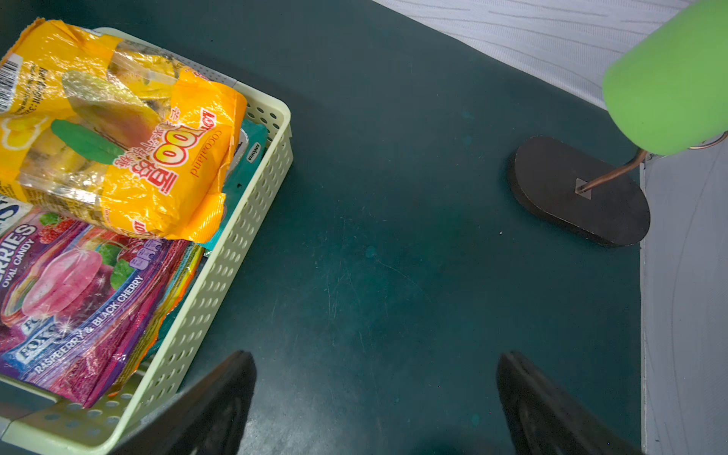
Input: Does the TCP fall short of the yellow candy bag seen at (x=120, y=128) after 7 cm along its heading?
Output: yes
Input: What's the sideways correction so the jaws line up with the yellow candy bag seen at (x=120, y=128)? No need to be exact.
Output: 20 cm to the left
